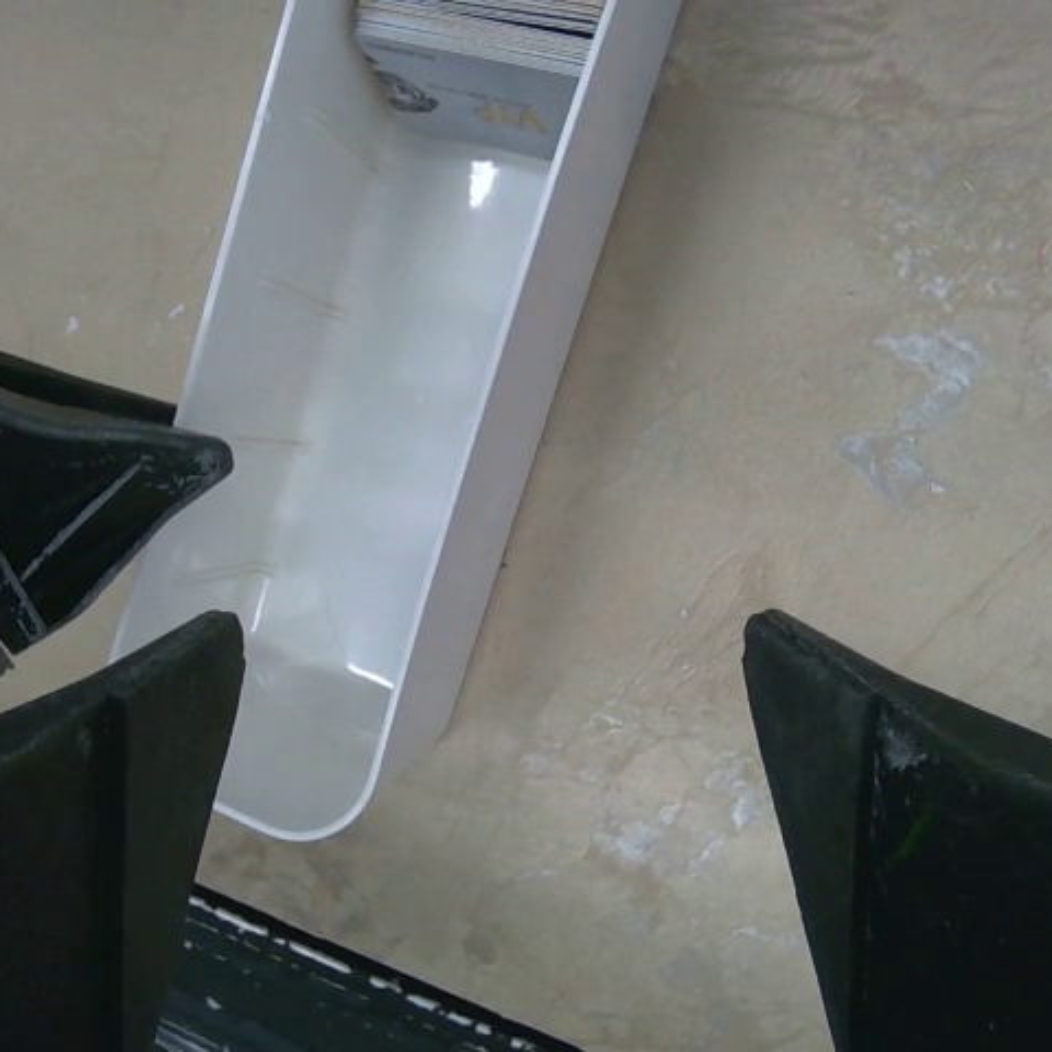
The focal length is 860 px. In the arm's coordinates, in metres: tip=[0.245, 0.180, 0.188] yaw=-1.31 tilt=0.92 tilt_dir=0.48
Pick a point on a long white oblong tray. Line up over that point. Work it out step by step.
Long white oblong tray: at (404, 275)
Where the gripper would land: (633, 578)
Offset right in the image ≈ -0.087 m
Offset up in the image ≈ 0.119 m
Image right, in the arm's axes = (cos(yaw), sin(yaw)) = (cos(-1.31), sin(-1.31)) = (0.258, -0.966)
Image up, in the arm's axes = (-sin(yaw), cos(yaw)) = (0.966, 0.258)
Move = offset right × image right + offset up × image up = -0.087 × (0.258, -0.966) + 0.119 × (0.966, 0.258) = (0.093, 0.115) m
New position = tip + move = (0.245, 0.180) + (0.093, 0.115) = (0.338, 0.295) m
Length of the move = √(0.093² + 0.115²) = 0.148 m
Lined up before the move (within 0.02 m)? 0.148 ≥ 0.02, so no
